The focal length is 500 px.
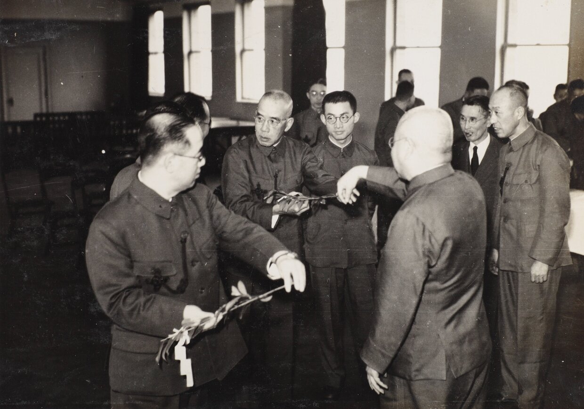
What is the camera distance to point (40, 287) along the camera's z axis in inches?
168

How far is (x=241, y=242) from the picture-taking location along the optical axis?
204cm

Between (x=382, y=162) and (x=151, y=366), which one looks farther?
(x=382, y=162)

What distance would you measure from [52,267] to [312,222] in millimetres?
2718

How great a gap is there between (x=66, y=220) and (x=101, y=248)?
468cm

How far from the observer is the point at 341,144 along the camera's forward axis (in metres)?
3.24

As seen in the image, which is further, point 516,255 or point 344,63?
point 344,63

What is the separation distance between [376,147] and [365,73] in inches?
100

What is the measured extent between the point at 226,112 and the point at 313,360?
684 centimetres

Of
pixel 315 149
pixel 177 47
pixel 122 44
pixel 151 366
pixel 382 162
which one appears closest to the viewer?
pixel 151 366

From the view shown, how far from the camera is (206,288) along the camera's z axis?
6.49ft

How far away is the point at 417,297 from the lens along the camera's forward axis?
68.9 inches

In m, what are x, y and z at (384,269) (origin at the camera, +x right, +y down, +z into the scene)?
(0.33, 0.23, 1.79)

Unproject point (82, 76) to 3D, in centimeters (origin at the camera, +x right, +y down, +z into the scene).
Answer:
(-420, -256, 1005)

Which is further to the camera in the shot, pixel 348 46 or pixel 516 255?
pixel 348 46

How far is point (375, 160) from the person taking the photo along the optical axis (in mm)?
3281

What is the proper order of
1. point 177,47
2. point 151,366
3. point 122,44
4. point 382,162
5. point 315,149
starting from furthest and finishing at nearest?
point 177,47
point 122,44
point 382,162
point 315,149
point 151,366

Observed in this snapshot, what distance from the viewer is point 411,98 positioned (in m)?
6.20

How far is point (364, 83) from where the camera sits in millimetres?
7672

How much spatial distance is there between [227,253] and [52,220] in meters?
2.41

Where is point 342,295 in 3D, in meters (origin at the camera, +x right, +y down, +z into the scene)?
(0.32, 0.57, 3.17)

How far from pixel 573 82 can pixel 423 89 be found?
3220 millimetres

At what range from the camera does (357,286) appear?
312 cm
